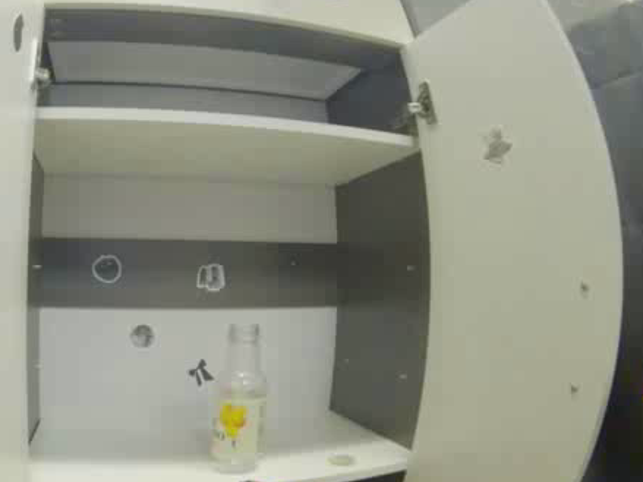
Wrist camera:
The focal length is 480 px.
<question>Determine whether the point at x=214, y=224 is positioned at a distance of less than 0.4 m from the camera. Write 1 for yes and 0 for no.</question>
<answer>0</answer>
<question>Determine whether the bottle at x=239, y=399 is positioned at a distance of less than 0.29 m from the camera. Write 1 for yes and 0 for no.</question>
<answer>0</answer>
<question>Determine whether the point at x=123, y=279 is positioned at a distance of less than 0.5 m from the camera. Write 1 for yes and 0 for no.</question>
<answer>0</answer>
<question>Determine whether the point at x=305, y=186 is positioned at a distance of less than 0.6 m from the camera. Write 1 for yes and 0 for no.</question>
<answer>0</answer>
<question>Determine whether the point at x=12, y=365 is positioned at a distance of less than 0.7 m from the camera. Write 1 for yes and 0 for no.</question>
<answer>1</answer>
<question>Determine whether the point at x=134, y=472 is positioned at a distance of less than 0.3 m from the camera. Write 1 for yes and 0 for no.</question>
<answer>0</answer>
